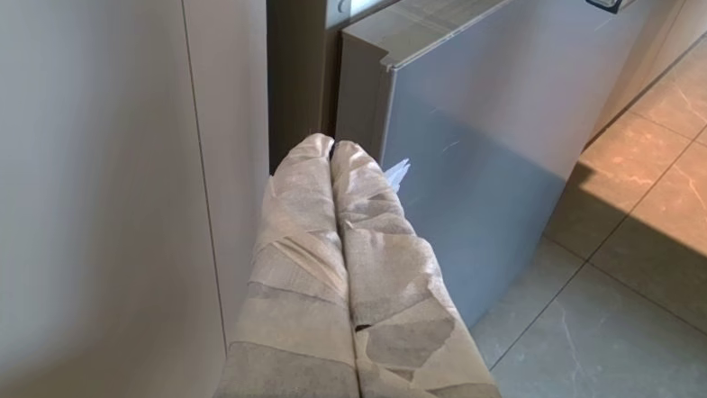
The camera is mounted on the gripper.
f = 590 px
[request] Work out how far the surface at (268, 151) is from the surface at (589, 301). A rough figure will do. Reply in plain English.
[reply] That's roughly 97 cm.
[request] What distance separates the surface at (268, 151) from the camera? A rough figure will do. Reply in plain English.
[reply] 53 cm from the camera.
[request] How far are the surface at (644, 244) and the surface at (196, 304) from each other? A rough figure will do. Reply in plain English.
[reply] I'd say 117 cm.
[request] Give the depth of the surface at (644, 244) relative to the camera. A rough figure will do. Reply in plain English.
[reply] Somewhere near 140 cm.
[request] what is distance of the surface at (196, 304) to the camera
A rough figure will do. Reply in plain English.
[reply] 53 cm, roughly.
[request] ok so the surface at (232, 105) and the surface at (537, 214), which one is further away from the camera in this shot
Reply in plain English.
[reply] That's the surface at (537, 214).
